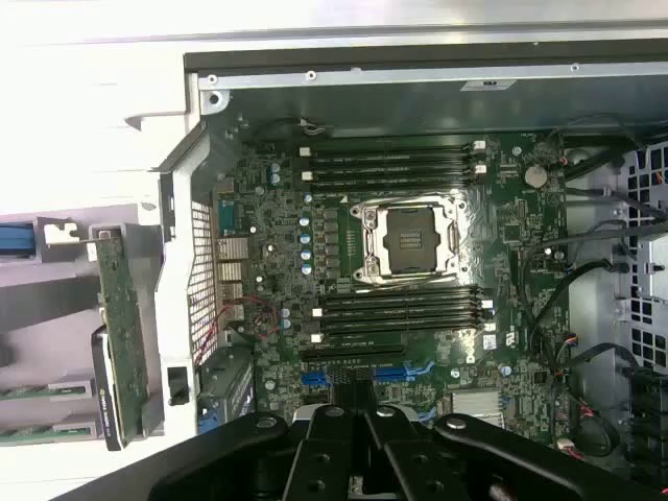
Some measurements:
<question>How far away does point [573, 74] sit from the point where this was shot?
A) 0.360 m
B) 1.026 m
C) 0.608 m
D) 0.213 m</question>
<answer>D</answer>
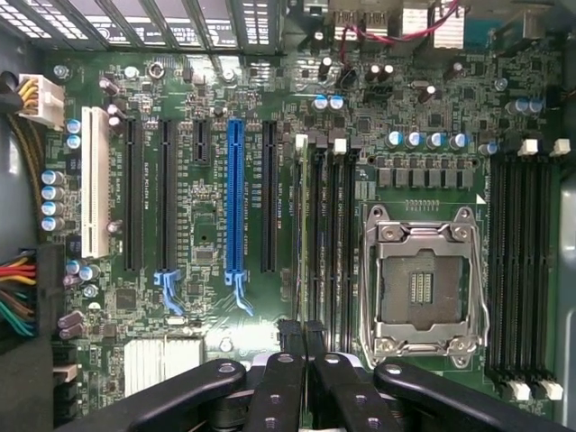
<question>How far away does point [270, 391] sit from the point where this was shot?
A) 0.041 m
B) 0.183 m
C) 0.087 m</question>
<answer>C</answer>
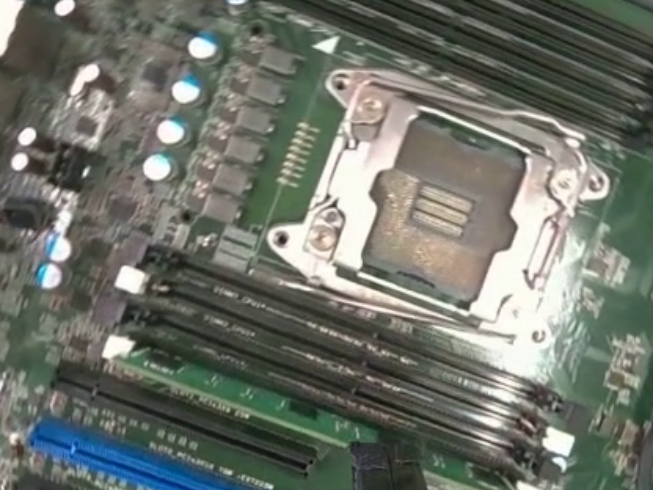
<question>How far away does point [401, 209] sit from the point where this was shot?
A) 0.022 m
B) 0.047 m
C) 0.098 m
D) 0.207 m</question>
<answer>D</answer>
